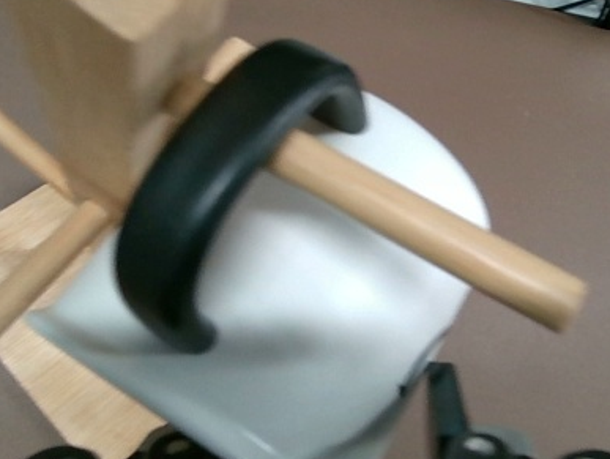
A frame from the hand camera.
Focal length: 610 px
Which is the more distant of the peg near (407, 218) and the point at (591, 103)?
the point at (591, 103)
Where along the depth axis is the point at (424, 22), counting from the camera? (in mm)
510mm
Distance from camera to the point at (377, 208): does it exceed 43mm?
yep
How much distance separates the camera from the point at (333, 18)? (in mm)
487mm
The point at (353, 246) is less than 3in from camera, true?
nope
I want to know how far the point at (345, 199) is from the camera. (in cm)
10.0cm
